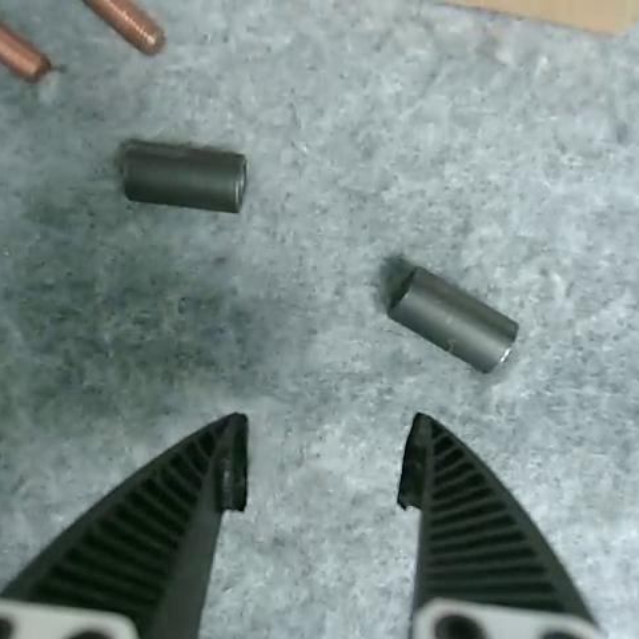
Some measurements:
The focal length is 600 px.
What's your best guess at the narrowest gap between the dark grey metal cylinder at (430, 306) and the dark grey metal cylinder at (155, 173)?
5.2 centimeters
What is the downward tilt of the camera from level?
79°
